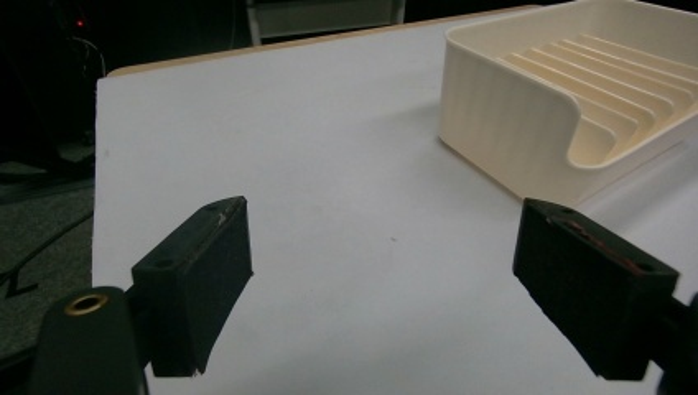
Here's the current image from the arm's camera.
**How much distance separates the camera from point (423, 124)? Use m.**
0.349 metres

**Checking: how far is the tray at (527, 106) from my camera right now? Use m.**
0.227 metres

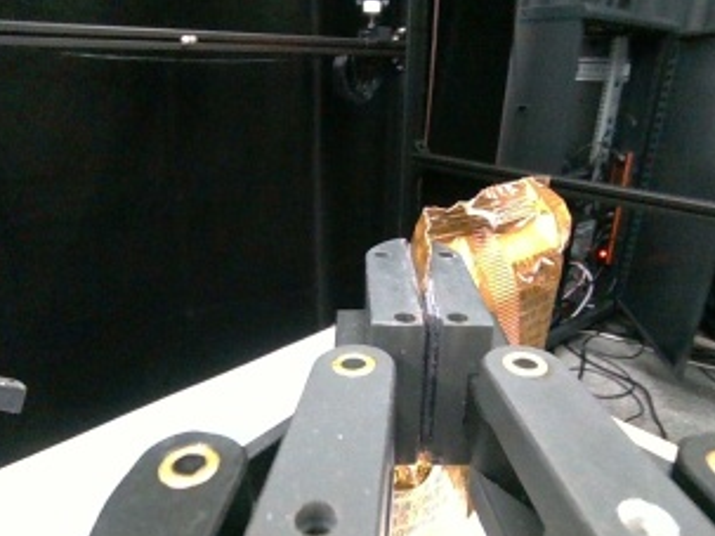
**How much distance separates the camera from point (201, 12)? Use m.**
1.136 metres

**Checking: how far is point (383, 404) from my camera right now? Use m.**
0.064 metres

